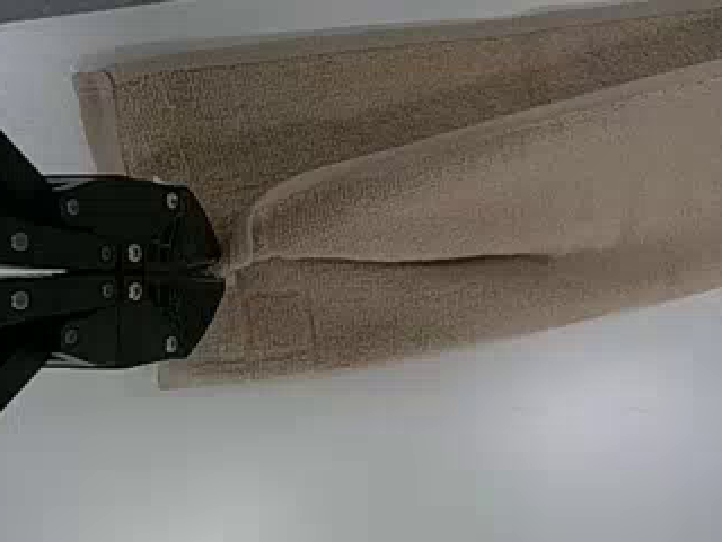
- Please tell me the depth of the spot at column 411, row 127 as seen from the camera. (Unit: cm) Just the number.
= 25.7
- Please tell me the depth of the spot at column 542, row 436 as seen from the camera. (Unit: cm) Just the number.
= 31.4
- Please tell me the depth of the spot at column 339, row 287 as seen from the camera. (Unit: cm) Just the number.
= 26.0
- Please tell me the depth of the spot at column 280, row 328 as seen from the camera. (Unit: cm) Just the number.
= 25.8
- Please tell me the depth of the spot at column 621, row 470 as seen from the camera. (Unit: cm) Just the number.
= 33.6
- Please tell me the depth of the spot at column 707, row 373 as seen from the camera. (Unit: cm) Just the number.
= 33.8
